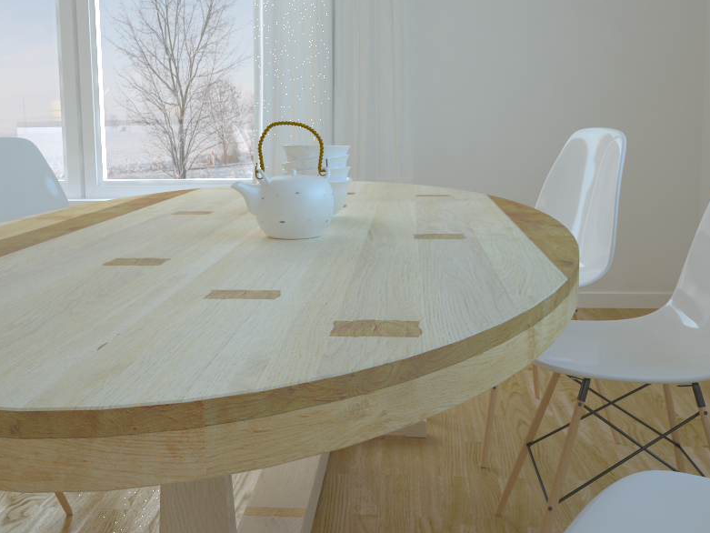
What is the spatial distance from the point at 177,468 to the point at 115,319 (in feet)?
0.95

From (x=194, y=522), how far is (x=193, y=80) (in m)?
3.23

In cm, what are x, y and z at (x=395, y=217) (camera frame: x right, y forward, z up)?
(9, 173, 11)

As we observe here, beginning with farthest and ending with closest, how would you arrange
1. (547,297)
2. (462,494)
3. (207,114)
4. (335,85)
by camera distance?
(207,114)
(335,85)
(462,494)
(547,297)

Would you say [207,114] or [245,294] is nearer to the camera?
[245,294]

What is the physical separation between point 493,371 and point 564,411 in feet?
6.18

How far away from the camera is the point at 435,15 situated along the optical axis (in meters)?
3.79

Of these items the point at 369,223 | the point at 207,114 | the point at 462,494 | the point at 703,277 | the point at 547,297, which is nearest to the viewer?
the point at 547,297

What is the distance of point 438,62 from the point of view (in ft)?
12.6

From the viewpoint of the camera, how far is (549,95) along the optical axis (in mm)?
3825

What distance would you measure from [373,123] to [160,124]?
1.12m

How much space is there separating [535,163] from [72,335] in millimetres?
3331

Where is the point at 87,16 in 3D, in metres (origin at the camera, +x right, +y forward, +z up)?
(-1.36, 3.96, 1.26)

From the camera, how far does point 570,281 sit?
43.5 inches

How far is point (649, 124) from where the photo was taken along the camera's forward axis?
3818mm

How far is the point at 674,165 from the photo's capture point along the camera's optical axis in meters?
3.85

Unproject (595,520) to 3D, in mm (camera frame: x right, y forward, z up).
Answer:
(281, 974, -295)

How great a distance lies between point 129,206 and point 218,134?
6.88ft

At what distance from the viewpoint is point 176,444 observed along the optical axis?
2.08 ft

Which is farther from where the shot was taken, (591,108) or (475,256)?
(591,108)

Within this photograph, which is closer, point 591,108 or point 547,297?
point 547,297

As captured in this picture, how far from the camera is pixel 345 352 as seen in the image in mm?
752

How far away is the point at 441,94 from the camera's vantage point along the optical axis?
386 centimetres
